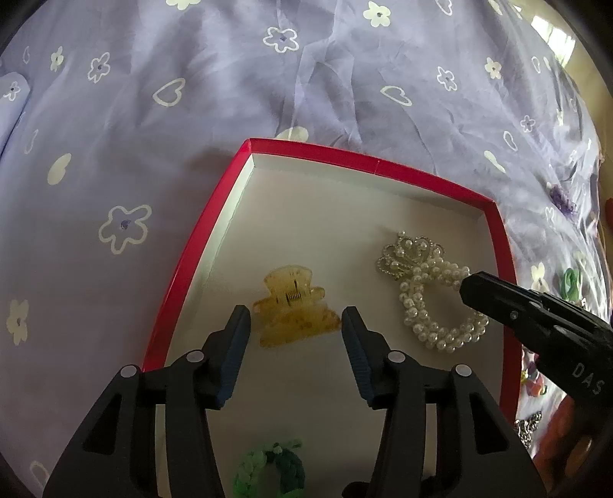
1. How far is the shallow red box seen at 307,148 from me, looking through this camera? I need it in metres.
Looks like 0.159 m.
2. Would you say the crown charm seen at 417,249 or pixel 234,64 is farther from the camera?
Pixel 234,64 is further away.
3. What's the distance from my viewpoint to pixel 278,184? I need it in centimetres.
Approximately 16.4 cm.
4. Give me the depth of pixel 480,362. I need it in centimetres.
Pixel 480,362 sits about 11.0 cm away.
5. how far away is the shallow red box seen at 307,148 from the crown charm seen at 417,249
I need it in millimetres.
Just about 105 mm.
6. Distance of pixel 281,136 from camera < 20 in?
yes
